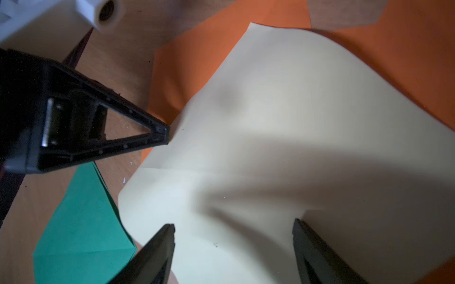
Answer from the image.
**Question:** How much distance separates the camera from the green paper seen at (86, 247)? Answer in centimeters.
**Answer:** approximately 19.7 centimetres

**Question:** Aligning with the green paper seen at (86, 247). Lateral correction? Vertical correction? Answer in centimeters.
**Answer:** 18.0 centimetres to the left, 11.1 centimetres down

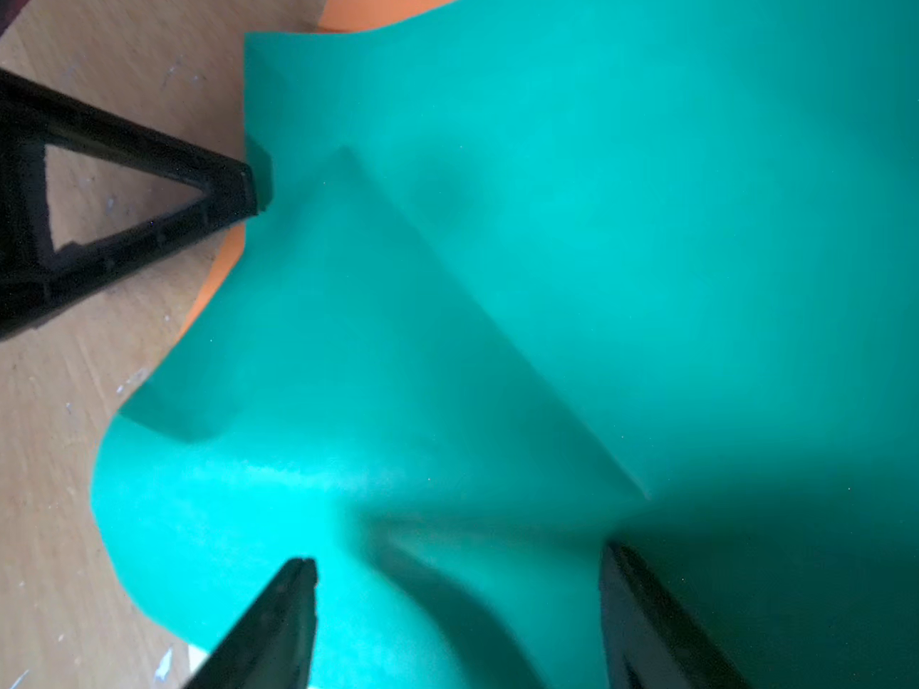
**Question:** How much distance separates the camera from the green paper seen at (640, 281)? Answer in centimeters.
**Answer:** approximately 10.4 centimetres

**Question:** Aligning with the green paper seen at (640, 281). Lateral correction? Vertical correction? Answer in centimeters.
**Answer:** 4.1 centimetres to the right, 4.6 centimetres up

